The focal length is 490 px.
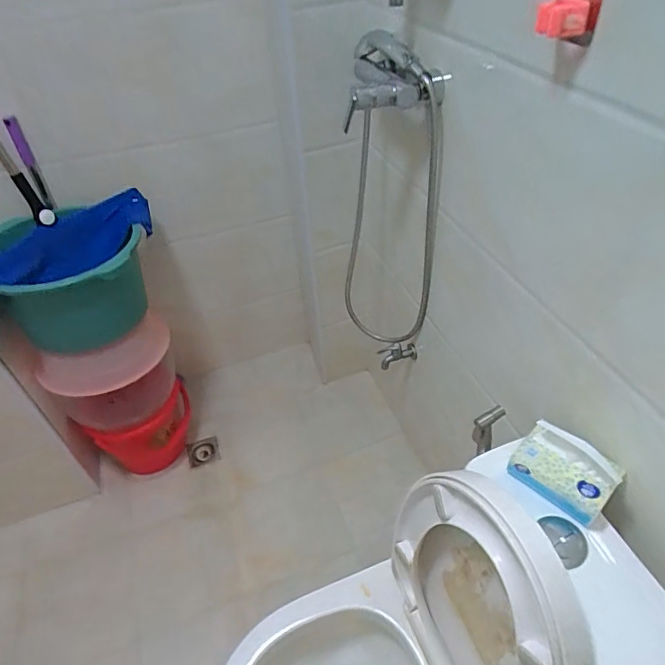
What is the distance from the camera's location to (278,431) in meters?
1.915

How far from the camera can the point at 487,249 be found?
1157 mm

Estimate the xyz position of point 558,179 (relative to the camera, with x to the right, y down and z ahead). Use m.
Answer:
(0.472, -0.319, 1.023)

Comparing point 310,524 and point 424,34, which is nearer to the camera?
point 424,34

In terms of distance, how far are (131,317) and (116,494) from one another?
826 mm

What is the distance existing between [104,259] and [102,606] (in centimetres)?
110.1

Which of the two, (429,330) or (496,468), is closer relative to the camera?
(496,468)

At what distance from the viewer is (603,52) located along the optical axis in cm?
96.8

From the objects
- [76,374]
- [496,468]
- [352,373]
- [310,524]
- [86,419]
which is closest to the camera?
[496,468]

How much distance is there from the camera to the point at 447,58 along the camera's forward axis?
2.841 ft

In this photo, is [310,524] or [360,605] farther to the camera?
[310,524]

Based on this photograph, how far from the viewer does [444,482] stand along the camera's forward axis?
722mm

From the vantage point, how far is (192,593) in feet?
5.044

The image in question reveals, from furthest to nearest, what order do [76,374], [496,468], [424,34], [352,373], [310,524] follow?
[352,373] → [310,524] → [76,374] → [424,34] → [496,468]

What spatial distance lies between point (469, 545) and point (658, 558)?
274 mm

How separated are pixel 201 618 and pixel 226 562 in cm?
16.9

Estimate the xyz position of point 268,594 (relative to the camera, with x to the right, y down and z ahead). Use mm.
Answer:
(-196, 796, 1489)

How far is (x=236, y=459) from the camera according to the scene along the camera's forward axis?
1.837 metres

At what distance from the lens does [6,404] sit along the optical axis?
137.6 cm

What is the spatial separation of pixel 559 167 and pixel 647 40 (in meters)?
0.272

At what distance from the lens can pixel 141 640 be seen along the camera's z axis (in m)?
1.439

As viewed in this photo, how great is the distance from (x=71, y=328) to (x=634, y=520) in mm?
1329

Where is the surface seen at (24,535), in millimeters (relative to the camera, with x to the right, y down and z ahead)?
(-1086, 714, 1727)
